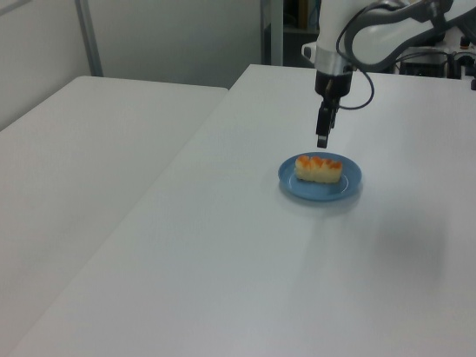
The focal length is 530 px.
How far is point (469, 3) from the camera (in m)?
0.841
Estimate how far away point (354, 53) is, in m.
0.940
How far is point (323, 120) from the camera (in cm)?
111.3
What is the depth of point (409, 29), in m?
0.888
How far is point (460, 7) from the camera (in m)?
0.847
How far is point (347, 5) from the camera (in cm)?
98.5
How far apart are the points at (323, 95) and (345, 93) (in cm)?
4.5
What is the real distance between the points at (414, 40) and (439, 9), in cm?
5.9
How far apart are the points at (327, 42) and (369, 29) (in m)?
0.140
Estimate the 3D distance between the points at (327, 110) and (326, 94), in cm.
3.8
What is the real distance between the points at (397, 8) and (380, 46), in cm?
10.3
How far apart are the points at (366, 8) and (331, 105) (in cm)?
20.6
